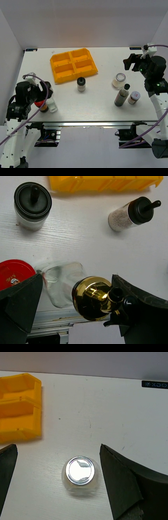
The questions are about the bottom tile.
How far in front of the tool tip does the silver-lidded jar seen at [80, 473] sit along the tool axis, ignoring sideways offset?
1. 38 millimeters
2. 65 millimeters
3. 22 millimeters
2. 65 millimeters

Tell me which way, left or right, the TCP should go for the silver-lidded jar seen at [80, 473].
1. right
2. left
1. right

